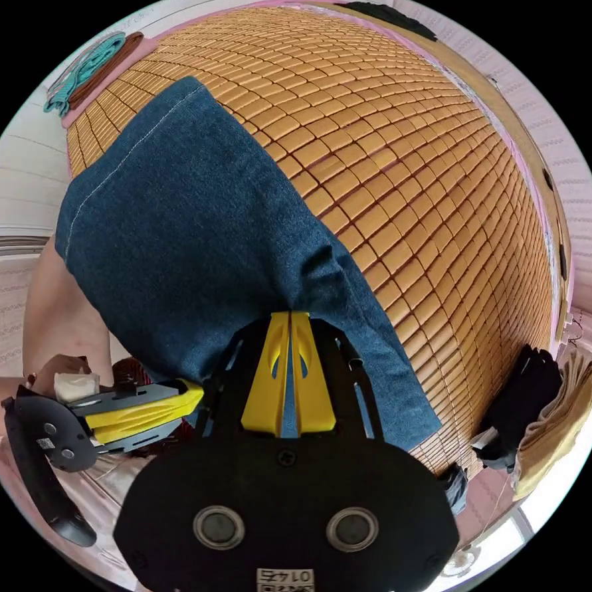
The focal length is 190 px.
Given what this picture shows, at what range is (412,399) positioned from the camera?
0.183 meters

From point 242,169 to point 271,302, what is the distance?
0.123 metres

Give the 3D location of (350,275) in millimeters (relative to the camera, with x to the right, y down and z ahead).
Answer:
(47, -18, 156)

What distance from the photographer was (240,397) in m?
0.063

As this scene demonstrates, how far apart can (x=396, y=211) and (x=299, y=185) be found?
105 millimetres

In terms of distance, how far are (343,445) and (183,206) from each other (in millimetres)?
198

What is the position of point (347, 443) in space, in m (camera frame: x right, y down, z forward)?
(0.016, 0.044, 0.044)

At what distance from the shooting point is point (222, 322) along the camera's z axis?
0.152 m

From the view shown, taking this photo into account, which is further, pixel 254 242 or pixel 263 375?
pixel 254 242

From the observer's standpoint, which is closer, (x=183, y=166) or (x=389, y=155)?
(x=183, y=166)

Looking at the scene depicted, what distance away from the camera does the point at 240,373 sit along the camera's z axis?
0.242 ft

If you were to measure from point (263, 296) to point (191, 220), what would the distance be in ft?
0.314

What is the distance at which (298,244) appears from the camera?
0.488 feet

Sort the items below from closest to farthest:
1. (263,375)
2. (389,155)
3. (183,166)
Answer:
1. (263,375)
2. (183,166)
3. (389,155)

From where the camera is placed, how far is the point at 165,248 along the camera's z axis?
0.471ft

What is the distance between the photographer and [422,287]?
18.2cm

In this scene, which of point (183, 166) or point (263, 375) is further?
point (183, 166)

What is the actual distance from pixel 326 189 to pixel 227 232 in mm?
102

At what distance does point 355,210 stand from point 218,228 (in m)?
0.130

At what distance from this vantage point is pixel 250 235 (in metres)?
0.149

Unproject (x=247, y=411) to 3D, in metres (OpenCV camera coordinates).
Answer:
(-0.018, 0.042, 0.059)

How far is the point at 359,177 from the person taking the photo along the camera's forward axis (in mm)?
167

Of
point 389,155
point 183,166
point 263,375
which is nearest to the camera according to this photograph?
point 263,375
